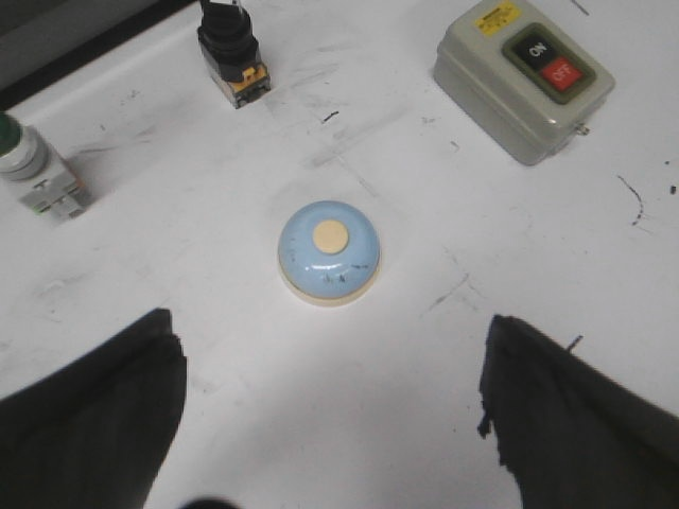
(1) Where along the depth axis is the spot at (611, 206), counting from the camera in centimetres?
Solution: 34.3 cm
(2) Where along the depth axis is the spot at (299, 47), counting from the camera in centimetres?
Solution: 37.5 cm
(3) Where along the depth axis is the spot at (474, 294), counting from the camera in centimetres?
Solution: 31.9 cm
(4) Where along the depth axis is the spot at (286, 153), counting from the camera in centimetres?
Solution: 34.6 cm
